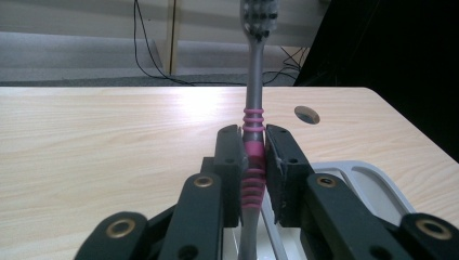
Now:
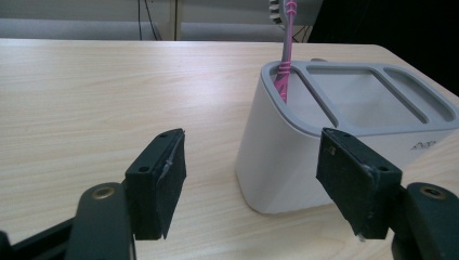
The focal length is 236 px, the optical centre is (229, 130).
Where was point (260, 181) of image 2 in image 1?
out of view
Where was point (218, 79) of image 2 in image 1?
[190, 136]
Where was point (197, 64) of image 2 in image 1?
[171, 117]
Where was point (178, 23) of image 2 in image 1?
[174, 42]
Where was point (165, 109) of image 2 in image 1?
[126, 178]
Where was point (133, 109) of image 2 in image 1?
[91, 179]
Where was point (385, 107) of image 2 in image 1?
hidden
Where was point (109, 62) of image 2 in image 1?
[76, 116]
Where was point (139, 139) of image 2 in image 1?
[90, 218]
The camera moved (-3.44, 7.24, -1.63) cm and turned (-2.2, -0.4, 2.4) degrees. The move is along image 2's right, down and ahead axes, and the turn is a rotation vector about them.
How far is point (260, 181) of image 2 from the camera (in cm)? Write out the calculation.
Same point in image 1: out of view, so can't triangulate
Depth by eye ≈ 18.2 cm
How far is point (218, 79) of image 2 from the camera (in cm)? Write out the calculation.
Same point in image 1: (190, 136)
Lens distortion: small
Corrected for the turn = (190, 136) rotated by (2.2, 0.4, -2.4) degrees = (192, 129)
Disparity in y = 129 − 79 = 50 px
Pixels from centre = 129 − 130 = -1 px
Depth = (focal length × move down − pixels from centre × move ahead) / disparity = (236 × 7.24 − (-1) × (-1.63)) / 50 = (1708.64 − 1.63) / 50 = 1707.01 / 50 = 34.1 cm
